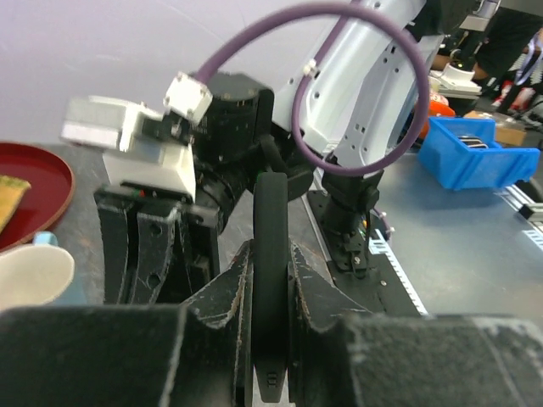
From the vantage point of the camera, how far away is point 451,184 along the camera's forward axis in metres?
0.761

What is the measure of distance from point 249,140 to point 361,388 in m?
0.246

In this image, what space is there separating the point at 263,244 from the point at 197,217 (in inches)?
3.98

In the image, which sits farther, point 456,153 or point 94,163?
point 456,153

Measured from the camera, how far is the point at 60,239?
1.601ft

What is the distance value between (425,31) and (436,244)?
405 mm

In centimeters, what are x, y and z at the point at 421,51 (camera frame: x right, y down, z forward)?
(15.8, -16.8, 36.1)

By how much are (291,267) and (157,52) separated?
0.649 metres

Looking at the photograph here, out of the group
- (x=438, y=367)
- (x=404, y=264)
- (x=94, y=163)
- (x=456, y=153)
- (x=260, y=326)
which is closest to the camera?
(x=438, y=367)

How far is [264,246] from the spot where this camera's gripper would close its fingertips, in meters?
0.036

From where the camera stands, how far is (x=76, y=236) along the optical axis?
49.8 centimetres

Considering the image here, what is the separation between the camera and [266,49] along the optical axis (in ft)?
2.200

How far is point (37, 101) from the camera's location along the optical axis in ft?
2.096

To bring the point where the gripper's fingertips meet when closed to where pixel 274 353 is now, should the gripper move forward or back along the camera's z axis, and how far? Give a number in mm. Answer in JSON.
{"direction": "back", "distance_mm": 46}

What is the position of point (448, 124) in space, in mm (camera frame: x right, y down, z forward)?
(421, -197, 808)

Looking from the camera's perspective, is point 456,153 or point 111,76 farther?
point 456,153

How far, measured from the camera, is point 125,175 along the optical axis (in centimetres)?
20.7

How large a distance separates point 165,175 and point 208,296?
131mm

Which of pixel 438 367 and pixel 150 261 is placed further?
pixel 150 261

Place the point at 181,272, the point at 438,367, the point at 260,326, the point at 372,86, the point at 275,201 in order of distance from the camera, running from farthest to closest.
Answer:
the point at 372,86
the point at 181,272
the point at 275,201
the point at 260,326
the point at 438,367

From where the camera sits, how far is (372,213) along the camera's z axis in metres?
0.654

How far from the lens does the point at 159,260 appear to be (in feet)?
0.639

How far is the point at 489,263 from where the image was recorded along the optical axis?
1.988ft

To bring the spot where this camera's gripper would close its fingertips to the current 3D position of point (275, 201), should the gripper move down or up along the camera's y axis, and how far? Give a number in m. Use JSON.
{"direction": "up", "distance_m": 0.020}

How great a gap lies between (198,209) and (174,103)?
0.212 ft

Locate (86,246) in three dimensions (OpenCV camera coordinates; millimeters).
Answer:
(-280, 62, 487)

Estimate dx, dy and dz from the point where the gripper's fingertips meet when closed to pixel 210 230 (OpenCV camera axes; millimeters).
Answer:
(-41, -2, 65)
